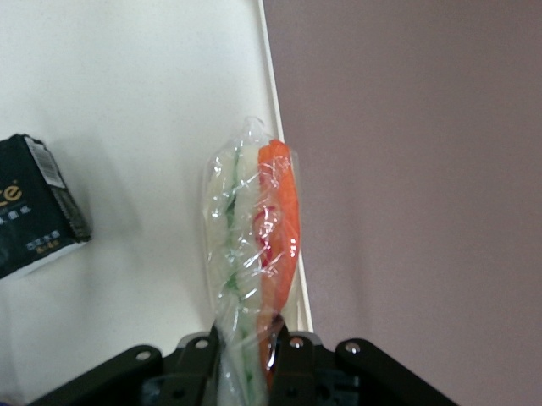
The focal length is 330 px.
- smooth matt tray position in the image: (x=126, y=109)
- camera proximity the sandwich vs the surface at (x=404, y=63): The sandwich
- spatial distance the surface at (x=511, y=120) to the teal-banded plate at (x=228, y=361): Not in the image
